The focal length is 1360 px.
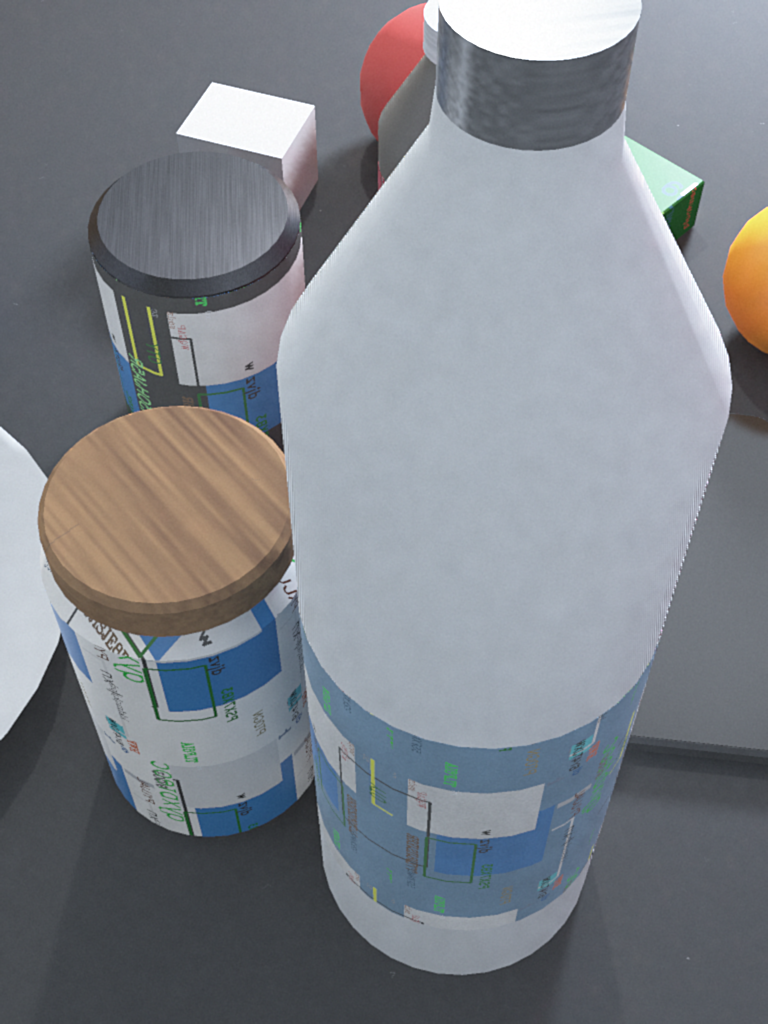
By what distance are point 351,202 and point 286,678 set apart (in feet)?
1.036

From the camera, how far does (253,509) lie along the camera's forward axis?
35.9cm

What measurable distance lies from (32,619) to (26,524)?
43 millimetres

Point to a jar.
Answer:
[183,614]

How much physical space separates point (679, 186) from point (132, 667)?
0.366 m

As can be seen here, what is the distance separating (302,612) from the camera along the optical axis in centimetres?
31.5

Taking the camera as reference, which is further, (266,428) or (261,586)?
(266,428)

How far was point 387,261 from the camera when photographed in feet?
0.753

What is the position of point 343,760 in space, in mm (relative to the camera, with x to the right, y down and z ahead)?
(-10, 62, 339)

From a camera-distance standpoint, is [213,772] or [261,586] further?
[213,772]

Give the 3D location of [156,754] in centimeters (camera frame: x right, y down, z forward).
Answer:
(-6.7, 7.2, 40.1)

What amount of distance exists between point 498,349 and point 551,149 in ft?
0.111

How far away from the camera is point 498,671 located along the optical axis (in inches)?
10.77

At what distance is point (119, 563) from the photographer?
34.9cm

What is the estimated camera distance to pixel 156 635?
0.351 metres

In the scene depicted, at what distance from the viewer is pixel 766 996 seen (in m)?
0.421

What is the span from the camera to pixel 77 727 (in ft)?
1.564

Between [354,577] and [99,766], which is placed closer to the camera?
[354,577]
